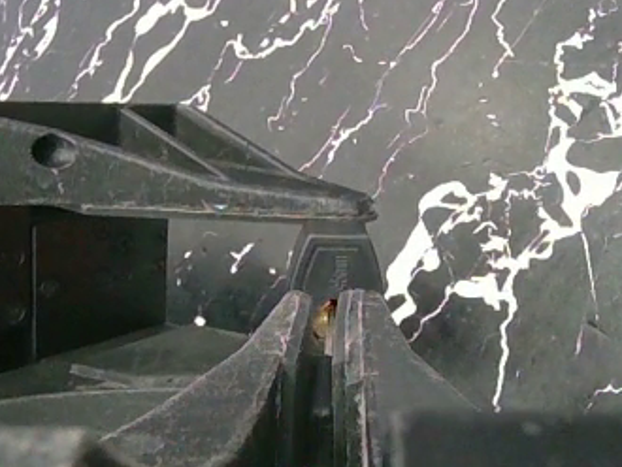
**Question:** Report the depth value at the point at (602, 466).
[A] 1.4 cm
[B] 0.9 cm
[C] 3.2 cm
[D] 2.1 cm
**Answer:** [C] 3.2 cm

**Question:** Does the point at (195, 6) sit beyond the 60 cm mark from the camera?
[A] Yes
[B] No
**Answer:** [B] No

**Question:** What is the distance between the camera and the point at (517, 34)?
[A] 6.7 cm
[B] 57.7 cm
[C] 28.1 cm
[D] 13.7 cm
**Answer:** [C] 28.1 cm

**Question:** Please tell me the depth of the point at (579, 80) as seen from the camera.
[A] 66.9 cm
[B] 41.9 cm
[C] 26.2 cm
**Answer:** [C] 26.2 cm

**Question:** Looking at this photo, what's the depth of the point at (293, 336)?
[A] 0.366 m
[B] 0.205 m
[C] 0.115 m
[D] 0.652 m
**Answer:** [C] 0.115 m

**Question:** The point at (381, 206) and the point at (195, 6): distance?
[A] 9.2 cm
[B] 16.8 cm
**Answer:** [B] 16.8 cm

